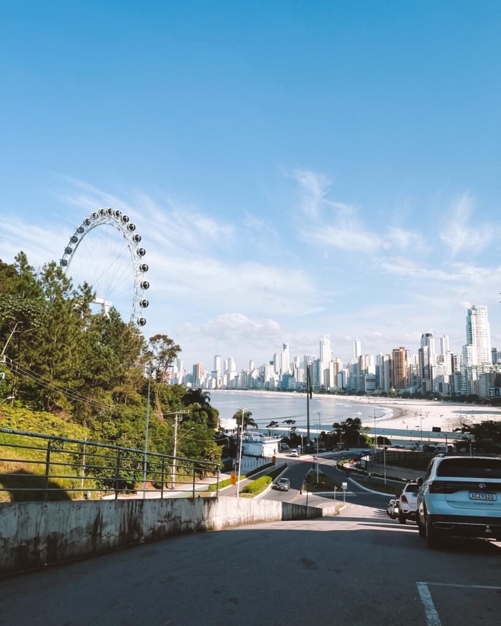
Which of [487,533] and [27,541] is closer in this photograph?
[27,541]

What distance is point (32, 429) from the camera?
108 ft

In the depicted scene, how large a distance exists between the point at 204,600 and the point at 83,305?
139 ft

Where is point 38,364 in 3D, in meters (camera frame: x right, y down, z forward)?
(-15.61, 3.76, 36.06)

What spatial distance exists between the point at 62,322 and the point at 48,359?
2941 millimetres

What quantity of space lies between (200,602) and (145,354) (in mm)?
67343

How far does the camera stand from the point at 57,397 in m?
37.3

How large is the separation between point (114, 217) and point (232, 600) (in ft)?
190

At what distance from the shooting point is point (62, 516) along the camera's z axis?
6844 mm

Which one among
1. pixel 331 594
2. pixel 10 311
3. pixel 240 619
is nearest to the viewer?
pixel 240 619

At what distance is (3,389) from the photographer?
3350 centimetres

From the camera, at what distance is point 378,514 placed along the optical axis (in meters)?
36.7

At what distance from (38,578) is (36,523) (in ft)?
2.45

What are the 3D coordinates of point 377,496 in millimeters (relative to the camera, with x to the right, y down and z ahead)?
(14872, 21485, 57312)

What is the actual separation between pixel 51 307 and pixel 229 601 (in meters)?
36.1

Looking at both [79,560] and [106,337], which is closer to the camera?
[79,560]

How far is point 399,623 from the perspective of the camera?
164 inches

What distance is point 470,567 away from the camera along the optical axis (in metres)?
6.78

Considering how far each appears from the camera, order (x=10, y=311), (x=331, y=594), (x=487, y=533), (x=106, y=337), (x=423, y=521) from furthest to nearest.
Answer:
(x=106, y=337), (x=10, y=311), (x=423, y=521), (x=487, y=533), (x=331, y=594)

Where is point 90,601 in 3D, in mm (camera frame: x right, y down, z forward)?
(-1578, 2851, 4848)

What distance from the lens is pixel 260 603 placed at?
4734mm

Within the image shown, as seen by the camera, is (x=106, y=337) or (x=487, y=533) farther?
(x=106, y=337)

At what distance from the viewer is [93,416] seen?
44.9 metres
